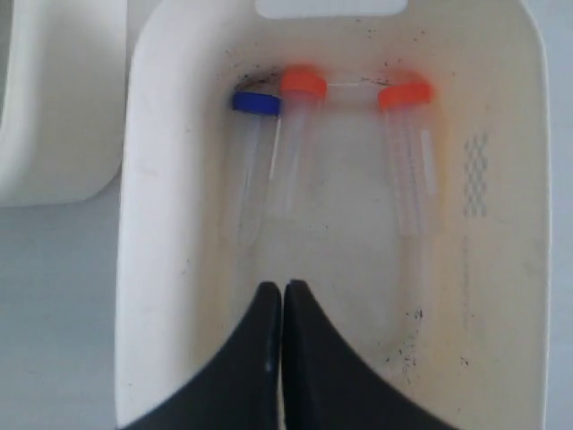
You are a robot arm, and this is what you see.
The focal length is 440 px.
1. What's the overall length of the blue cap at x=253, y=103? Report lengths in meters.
Best guess, 0.034 meters.
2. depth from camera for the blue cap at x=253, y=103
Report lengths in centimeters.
I'd say 30.6 centimeters.
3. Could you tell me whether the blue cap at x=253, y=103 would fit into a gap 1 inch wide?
Yes
